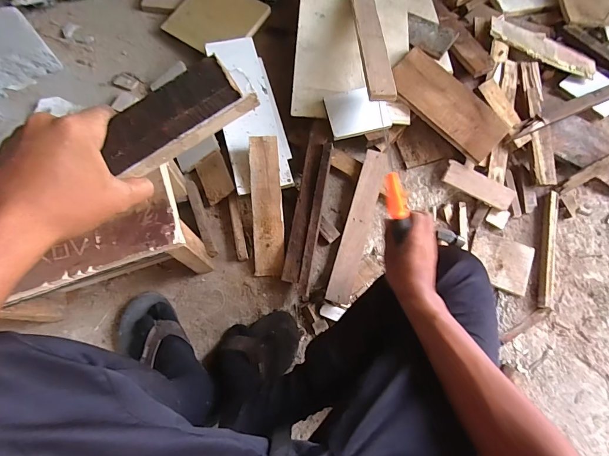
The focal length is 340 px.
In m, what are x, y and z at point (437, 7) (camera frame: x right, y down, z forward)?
(0.341, -0.567, 0.880)

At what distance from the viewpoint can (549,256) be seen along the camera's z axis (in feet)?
2.517

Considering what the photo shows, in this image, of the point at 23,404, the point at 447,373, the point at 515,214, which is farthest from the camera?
the point at 515,214

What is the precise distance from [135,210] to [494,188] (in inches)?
29.53

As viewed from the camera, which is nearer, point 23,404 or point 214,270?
point 23,404

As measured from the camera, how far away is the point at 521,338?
2.392ft

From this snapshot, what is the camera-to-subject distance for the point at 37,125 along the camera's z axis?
0.752 ft

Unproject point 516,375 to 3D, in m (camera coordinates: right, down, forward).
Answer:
(0.434, 0.302, 0.699)

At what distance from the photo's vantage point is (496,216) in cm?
79.6

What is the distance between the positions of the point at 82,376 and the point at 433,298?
0.409 metres

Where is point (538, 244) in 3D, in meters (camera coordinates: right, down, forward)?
(0.534, 0.037, 0.780)

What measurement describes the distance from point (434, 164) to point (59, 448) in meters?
0.798

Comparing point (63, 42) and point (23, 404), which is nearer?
point (23, 404)

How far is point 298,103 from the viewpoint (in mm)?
780

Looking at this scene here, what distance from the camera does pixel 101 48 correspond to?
0.890m

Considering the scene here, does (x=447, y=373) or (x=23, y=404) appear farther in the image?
(x=447, y=373)

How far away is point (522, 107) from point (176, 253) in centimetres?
84.7

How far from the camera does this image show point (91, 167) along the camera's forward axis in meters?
0.242

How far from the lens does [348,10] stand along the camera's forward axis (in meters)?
0.814

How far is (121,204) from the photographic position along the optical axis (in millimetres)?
267

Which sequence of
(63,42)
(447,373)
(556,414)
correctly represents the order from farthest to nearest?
(63,42), (556,414), (447,373)

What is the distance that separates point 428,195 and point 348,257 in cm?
25.3

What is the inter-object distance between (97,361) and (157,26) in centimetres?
88.4
